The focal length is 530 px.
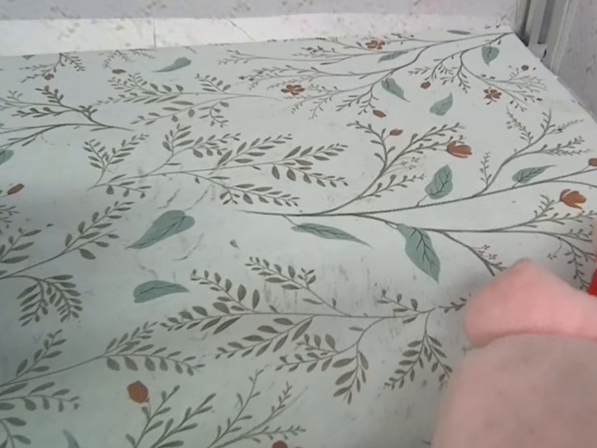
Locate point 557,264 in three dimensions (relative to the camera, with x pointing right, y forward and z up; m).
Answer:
(0.133, 0.251, -0.019)

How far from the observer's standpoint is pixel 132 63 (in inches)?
16.69

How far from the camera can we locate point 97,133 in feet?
1.18

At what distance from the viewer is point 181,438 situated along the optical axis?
208 mm

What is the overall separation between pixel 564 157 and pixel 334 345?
0.640ft

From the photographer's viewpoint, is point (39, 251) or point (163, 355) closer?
point (163, 355)

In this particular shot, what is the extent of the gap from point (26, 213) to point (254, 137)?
0.13m

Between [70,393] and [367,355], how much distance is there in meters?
0.11

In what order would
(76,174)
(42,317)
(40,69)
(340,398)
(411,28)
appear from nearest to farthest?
(340,398), (42,317), (76,174), (40,69), (411,28)

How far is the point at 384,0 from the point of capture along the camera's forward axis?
477 mm

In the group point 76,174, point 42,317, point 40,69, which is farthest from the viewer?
point 40,69

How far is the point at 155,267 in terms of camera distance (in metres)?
0.27

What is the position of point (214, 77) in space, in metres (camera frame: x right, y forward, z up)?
(-0.056, 0.404, 0.100)

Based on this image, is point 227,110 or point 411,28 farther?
point 411,28

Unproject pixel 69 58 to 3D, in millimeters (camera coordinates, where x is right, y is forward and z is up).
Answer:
(-162, 433, 115)

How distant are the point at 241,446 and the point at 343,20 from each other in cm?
38.3

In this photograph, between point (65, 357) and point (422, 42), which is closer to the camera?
point (65, 357)

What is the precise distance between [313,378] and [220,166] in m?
0.15

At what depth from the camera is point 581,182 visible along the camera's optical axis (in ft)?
0.96

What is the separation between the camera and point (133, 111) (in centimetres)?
37.6

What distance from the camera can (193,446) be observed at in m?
0.20

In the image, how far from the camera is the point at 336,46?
435mm

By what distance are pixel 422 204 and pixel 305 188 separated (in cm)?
6.7
